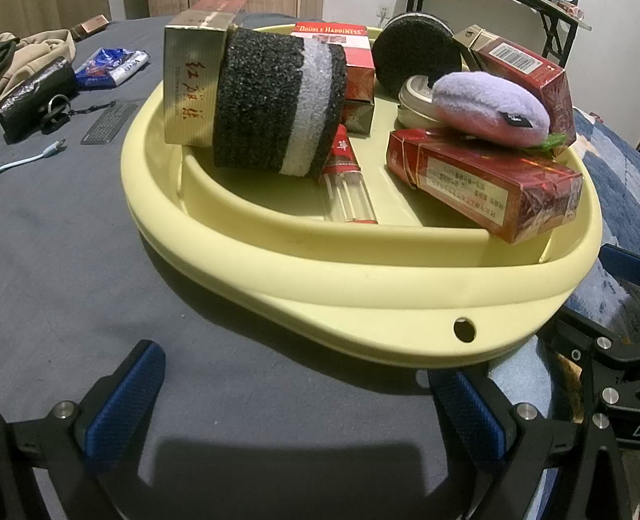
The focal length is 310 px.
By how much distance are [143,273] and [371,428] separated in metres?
0.10

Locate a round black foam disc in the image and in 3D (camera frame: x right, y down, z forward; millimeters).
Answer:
(418, 54), at (69, -137, 168)

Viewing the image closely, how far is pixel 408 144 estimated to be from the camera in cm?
13.1

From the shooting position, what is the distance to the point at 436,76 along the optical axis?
0.563 feet

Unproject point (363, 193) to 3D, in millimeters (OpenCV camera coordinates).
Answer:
(20, -30, 135)

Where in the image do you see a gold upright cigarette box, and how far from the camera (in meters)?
[192,79], 0.092 meters

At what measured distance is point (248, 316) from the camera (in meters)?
0.10

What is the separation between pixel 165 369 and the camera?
0.09 metres

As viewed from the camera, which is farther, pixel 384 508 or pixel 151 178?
pixel 151 178

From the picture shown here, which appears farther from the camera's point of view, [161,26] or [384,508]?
[161,26]

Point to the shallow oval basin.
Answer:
(349, 277)

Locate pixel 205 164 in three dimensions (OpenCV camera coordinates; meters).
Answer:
(-0.048, -0.041, 0.120)

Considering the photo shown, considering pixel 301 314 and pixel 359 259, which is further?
pixel 359 259

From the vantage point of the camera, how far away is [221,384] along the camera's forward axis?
9.1cm

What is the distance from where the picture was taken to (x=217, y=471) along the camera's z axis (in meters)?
0.07

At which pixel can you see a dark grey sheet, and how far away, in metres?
(45,251), 0.107 metres

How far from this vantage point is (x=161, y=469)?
0.07m

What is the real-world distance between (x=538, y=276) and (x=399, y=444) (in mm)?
71

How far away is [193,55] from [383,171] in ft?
0.35

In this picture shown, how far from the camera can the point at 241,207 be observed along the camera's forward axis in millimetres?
99

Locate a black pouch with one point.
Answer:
(35, 97)

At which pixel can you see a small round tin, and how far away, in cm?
[415, 97], 14.7 cm

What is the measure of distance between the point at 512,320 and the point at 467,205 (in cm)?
4.8
